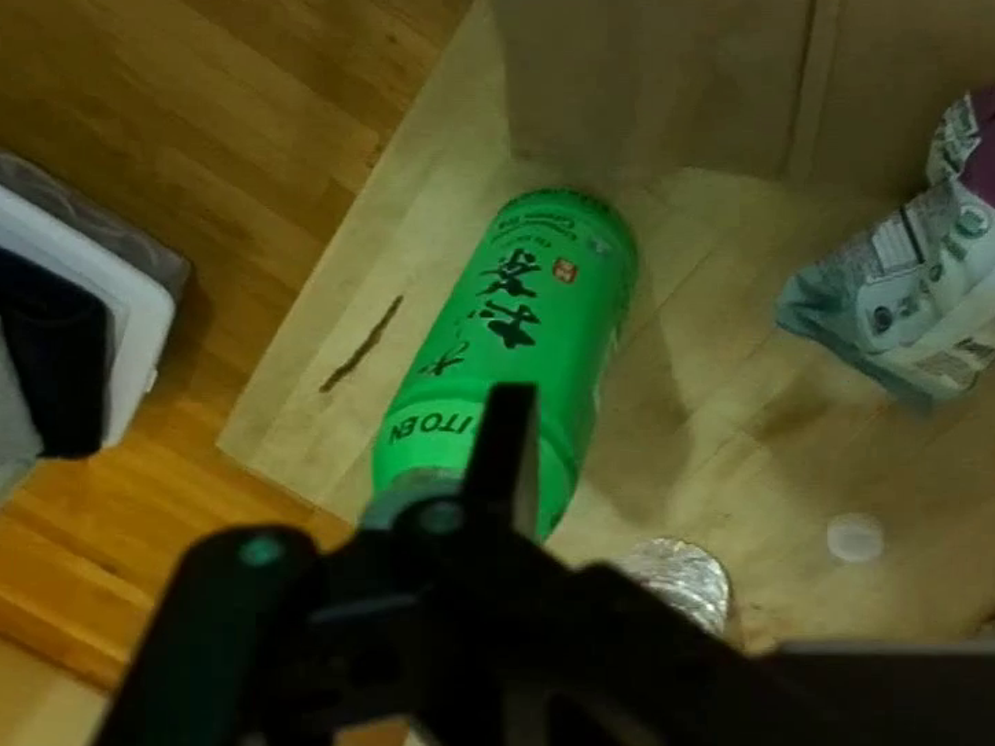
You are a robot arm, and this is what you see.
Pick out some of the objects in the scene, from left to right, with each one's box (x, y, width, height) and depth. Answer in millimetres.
green tea bottle: [366, 188, 272, 352], 352 mm
white round cap: [827, 512, 57, 51], 496 mm

